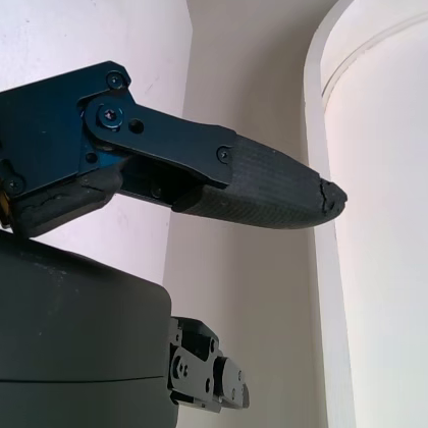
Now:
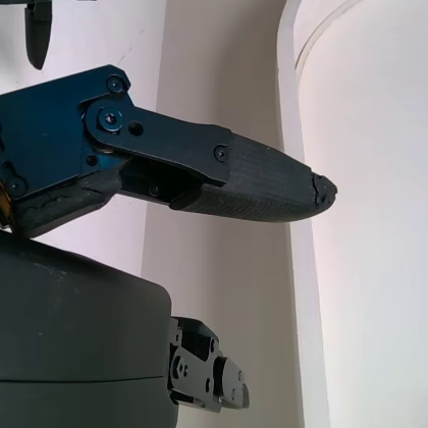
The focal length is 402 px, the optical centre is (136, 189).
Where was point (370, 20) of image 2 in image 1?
[398, 55]
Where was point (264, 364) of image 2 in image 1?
[288, 412]
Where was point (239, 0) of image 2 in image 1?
[265, 32]
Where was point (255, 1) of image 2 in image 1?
[281, 33]
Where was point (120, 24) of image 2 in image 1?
[149, 53]
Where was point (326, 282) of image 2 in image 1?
[354, 326]
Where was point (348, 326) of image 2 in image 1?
[379, 375]
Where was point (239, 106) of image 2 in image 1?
[264, 138]
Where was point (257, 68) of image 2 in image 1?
[282, 100]
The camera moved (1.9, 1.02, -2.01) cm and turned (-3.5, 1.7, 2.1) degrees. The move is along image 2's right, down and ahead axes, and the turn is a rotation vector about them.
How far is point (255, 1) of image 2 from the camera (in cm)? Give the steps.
Same point in image 1: (281, 33)
Lens distortion: small
Without the rotation = (281, 33) rotated by (3.5, -1.7, -2.1) degrees = (265, 1)
Disparity in x = 265 - 255 = 10 px
Pixels from centre = 265 - 136 = 129 px
Depth = (focal length × move right - pixels from centre × move ahead) / disparity = (402 × 1.9 - 129 × (-2.01)) / 10 = (763.8 - (-259.29)) / 10 = 1023.09 / 10 = 102.3 cm
